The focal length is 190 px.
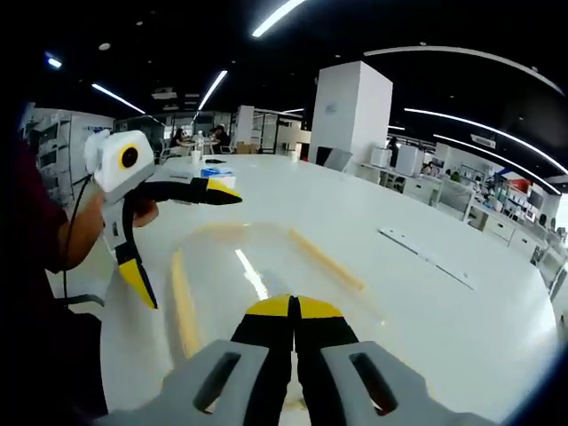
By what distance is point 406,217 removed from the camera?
0.570 m

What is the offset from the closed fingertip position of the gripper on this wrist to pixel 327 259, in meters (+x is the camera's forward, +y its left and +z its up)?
(0.190, -0.047, -0.021)

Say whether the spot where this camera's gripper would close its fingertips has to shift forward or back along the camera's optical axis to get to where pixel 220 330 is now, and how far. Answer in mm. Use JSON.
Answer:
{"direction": "forward", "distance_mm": 36}

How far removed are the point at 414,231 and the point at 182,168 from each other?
1.129 meters

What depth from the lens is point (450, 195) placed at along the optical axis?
60.89 inches

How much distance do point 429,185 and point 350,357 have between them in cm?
243.1

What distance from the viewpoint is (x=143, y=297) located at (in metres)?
0.115

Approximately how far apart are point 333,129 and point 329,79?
3.439 feet

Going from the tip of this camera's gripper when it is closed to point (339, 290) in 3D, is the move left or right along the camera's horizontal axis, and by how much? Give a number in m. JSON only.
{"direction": "right", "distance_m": 0.053}

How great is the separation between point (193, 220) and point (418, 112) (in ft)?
18.514

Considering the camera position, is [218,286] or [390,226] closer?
[218,286]

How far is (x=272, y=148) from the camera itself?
5882 millimetres

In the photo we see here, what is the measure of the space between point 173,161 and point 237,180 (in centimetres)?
78.2

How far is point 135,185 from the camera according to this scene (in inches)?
6.08

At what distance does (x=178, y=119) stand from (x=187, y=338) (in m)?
7.214

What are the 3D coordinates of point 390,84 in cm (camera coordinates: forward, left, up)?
(264.0, -188.1, 256.8)

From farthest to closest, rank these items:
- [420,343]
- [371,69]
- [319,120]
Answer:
[319,120], [371,69], [420,343]

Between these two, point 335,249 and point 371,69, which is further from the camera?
point 371,69

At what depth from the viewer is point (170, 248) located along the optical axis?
0.922ft

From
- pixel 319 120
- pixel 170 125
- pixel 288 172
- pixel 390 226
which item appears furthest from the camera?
pixel 170 125

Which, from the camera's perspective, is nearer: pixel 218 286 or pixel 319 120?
pixel 218 286

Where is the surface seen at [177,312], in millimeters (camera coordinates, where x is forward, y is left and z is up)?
(169, 140, -116)

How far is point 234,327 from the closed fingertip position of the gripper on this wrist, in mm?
112

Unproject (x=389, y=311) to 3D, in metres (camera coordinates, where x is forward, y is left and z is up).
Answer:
(0.211, -0.130, -0.131)

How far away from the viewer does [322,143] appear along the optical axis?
3198 millimetres

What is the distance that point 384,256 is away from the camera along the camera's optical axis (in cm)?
34.3

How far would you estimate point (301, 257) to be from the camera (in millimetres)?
316
